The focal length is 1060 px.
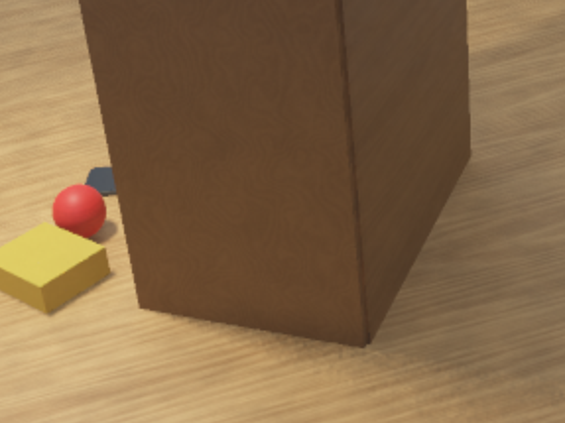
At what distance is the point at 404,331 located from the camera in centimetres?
106.4

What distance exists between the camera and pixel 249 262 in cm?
104.7

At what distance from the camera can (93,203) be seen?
1250 mm

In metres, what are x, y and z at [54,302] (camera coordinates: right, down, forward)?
(-0.251, 0.101, 1.148)

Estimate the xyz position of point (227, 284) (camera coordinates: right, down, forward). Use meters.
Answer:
(-0.056, 0.074, 1.072)

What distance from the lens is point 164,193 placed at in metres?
1.045

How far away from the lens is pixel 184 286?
1.097 meters

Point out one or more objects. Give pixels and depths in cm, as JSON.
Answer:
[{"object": "box", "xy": [46, 266], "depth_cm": 116.2}, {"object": "ball", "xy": [79, 211], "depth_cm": 124.1}]

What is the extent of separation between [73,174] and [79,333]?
385 mm

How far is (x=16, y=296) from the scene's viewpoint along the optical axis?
117.4 cm

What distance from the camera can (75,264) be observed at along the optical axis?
3.807 feet

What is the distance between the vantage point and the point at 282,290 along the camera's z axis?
1048 millimetres

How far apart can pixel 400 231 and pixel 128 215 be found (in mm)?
279
